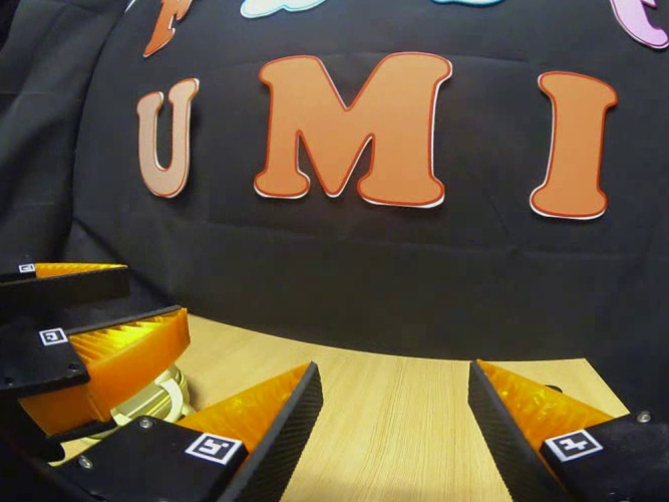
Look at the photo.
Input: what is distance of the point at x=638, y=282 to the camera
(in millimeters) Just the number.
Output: 438
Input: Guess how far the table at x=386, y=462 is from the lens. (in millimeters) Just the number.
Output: 365
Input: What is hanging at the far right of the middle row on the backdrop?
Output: It's an orange cutout of the letter I.
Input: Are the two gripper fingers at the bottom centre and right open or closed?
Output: They're open.
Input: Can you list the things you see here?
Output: I can see colourful letter cutouts on a black cloth, a light wooden table, orange and black gripper fingers with small square markers, and a pale greenish object with a white loop at the lower left.
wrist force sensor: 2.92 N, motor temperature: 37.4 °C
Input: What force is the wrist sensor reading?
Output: The wrist force sensor reads 2.92 N.
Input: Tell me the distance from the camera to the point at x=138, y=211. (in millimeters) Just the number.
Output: 754
